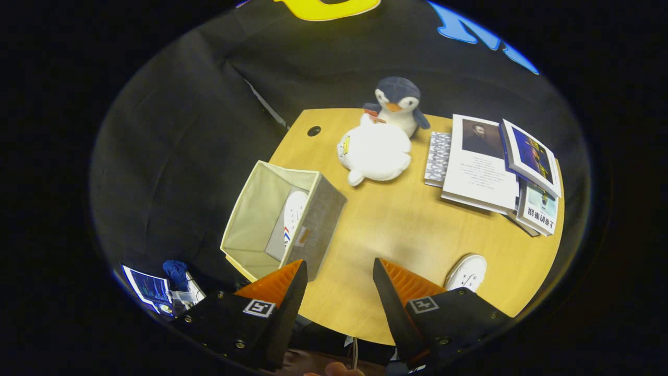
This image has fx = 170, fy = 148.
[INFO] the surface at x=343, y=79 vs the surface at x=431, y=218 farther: The surface at x=343, y=79.
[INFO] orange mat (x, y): Not in frame.
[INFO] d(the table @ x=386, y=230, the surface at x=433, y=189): 17 cm.
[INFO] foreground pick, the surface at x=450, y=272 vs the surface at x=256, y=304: The surface at x=256, y=304.
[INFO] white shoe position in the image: x=466, y=272
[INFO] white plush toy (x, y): x=374, y=152
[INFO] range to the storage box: 50 cm.
